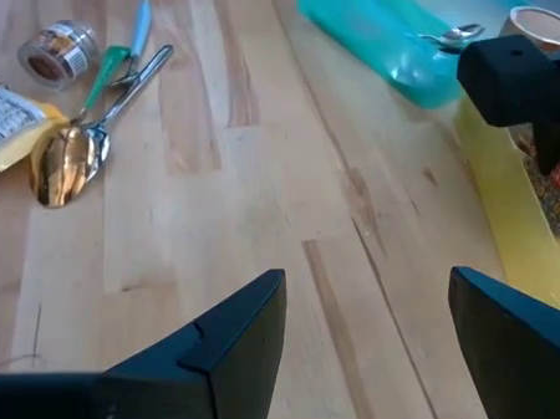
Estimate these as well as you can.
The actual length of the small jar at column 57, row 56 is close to 65 mm.
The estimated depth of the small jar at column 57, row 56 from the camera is 332 mm.
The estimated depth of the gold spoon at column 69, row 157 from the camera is 296 mm.
